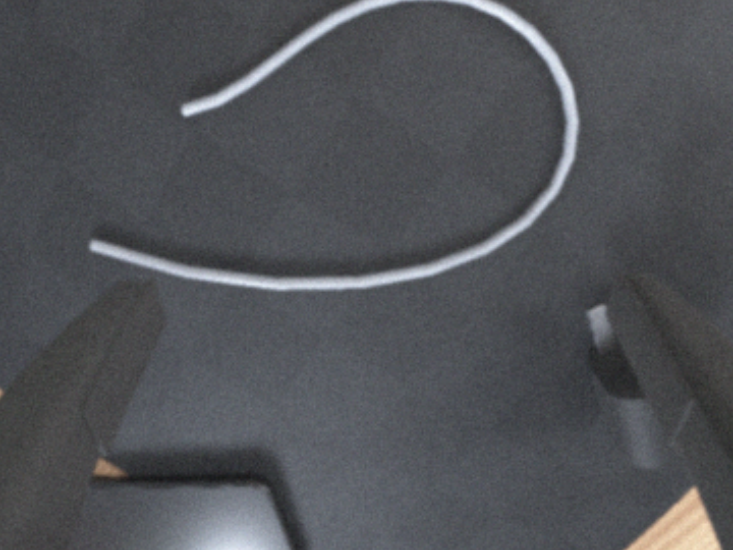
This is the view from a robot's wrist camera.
Euclidean distance the phone at <184, 530> to the surface at <617, 386> - 19.7 centimeters
the surface at <599, 39> or the surface at <206, 475> in front - the surface at <599, 39>
the phone at <184, 530> distance from lens - 23.0 centimeters
camera range to the surface at <218, 396> - 20.9 centimeters
the surface at <184, 56> → the surface at <573, 449> length - 21.4 centimeters
the surface at <206, 475> → the surface at <599, 39> length - 22.8 centimeters
the surface at <508, 247> z distance from camera - 18.4 centimeters
depth reading for the surface at <184, 56> - 16.2 centimeters
